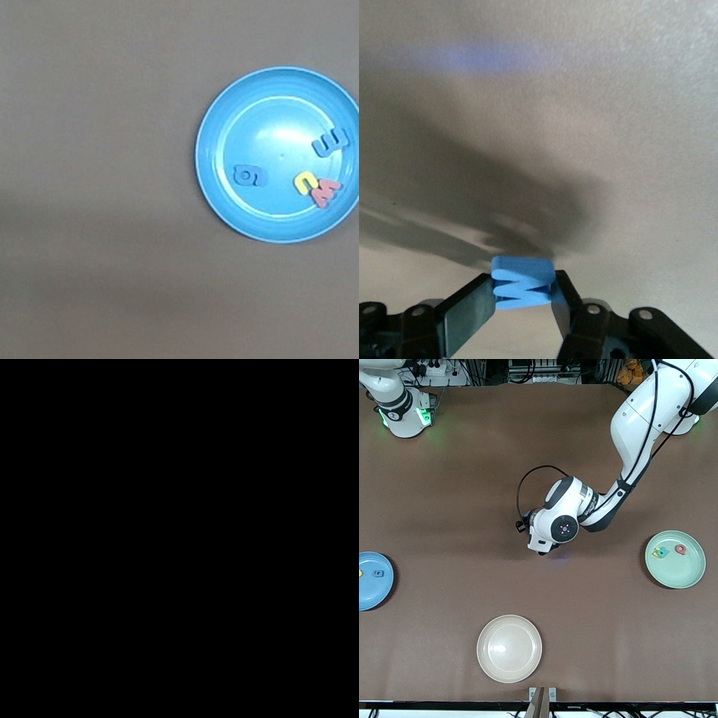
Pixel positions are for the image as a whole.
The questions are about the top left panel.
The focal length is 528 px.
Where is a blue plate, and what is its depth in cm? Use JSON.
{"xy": [225, 189], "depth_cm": 61.2}
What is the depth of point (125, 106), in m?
0.615
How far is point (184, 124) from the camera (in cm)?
61.5
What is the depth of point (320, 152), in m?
0.606
